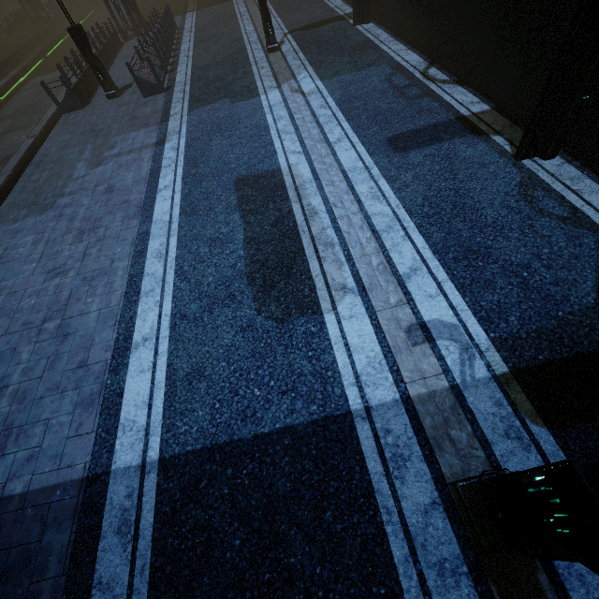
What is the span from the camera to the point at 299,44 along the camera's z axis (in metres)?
13.6

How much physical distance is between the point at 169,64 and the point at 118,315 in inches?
607

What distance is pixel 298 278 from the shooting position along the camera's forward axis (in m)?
5.70

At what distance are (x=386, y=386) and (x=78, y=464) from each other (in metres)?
4.64

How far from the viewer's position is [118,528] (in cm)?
384

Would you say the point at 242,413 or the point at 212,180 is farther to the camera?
the point at 212,180

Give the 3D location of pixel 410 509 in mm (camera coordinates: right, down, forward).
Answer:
(1274, 2413, 3439)

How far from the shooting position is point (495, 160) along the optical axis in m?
6.67

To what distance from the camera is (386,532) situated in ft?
11.0

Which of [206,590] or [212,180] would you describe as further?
[212,180]

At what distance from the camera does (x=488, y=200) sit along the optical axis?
6004 millimetres

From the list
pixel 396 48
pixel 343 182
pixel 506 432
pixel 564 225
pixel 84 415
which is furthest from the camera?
pixel 396 48

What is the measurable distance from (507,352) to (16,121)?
26.7m

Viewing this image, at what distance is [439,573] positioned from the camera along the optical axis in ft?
10.2

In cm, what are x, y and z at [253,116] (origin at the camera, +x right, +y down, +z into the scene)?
(-156, -617, 1010)

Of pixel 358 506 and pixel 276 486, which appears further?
pixel 276 486

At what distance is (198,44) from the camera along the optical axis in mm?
16547

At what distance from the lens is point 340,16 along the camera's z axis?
49.1ft

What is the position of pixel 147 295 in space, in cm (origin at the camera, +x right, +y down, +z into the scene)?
(-312, -9, 614)

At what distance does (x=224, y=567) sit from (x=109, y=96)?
58.1 feet

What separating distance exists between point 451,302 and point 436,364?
45.2 inches

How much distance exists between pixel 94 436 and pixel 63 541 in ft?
4.13

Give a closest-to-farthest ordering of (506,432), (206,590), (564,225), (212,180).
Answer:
(206,590)
(506,432)
(564,225)
(212,180)
